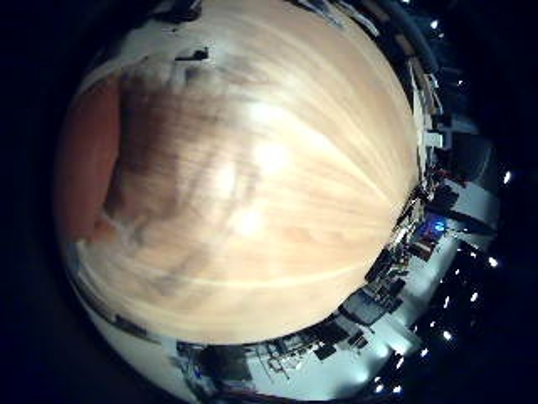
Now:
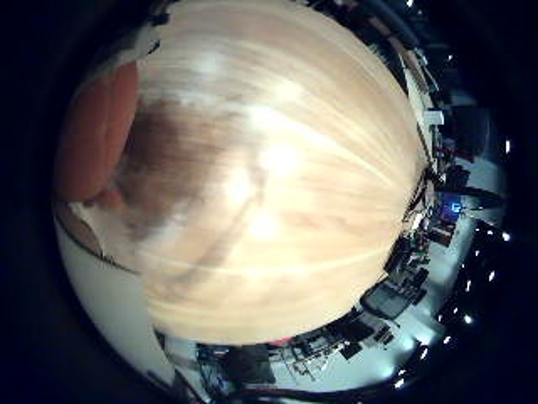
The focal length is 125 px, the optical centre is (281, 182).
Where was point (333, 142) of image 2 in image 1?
[337, 150]
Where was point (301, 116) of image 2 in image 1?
[308, 118]
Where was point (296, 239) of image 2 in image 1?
[285, 247]
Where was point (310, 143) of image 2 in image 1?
[313, 149]
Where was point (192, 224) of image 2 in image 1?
[178, 227]
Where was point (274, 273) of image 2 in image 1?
[260, 278]
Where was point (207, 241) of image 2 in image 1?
[191, 245]
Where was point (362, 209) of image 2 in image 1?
[353, 220]
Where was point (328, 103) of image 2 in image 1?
[338, 108]
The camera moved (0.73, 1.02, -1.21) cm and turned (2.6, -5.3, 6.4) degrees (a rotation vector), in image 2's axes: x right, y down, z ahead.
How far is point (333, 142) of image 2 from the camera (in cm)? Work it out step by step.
In image 1: (337, 150)
Lens distortion: small
With the camera's turn undone = (337, 150) rotated by (-2.6, 5.3, -6.4) degrees = (347, 148)
Disparity in x = 347 - 333 = 14 px
Pixels from centre = 347 - 281 = 66 px
Depth = (focal length × move right - pixels from centre × move ahead) / disparity = (125 × 0.73 - 66 × (-1.21)) / 14 = (91.25 - (-79.86)) / 14 = 171.11 / 14 = 12.2 cm
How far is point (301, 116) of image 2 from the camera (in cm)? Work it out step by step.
In image 1: (308, 118)
Lens distortion: too large to triangulate
Depth by eye ≈ 11.4 cm
